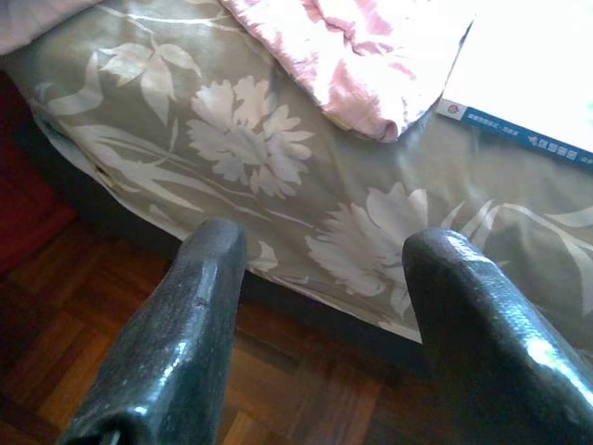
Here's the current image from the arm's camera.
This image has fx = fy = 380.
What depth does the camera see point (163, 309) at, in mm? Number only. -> 62
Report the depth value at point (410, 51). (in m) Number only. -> 0.256
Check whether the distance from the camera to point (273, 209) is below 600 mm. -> yes
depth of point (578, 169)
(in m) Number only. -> 0.243
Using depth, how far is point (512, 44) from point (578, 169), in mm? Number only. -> 109
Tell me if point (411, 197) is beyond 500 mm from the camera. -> no
